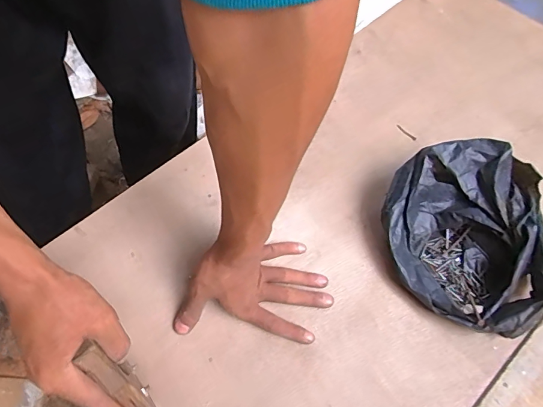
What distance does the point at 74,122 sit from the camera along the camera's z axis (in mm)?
769

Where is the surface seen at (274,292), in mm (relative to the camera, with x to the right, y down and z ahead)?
(3, 98, 441)

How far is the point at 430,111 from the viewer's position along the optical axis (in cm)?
59.9

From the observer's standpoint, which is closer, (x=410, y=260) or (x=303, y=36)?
(x=303, y=36)

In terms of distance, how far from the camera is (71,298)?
0.961ft

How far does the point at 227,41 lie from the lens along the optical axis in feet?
0.611

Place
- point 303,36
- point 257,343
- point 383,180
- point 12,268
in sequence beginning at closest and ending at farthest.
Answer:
point 303,36, point 12,268, point 257,343, point 383,180

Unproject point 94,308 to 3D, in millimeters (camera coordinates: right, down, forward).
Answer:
(-137, 81, 299)

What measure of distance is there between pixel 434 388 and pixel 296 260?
7.55 inches

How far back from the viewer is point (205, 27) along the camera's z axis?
0.185 meters

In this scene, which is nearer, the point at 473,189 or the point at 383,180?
the point at 473,189

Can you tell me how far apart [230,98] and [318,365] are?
31.7cm

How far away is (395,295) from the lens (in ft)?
1.536

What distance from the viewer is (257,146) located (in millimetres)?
232

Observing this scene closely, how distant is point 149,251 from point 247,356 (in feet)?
0.543

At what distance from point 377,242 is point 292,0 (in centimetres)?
37.6

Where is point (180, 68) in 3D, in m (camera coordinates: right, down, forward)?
(-0.143, -0.212, 0.616)

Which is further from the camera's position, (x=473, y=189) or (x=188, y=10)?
(x=473, y=189)

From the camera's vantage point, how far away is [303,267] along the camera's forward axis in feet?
1.553

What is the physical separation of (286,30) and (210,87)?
2.31 inches

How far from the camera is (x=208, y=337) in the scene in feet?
1.403

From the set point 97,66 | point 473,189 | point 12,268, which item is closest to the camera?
point 12,268
